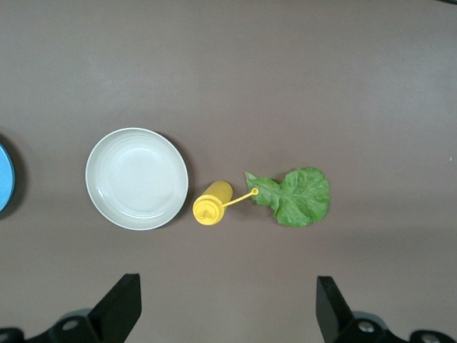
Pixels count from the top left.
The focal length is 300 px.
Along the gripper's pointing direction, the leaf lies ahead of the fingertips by forty-one centimetres.
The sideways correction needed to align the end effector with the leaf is ten centimetres to the right.
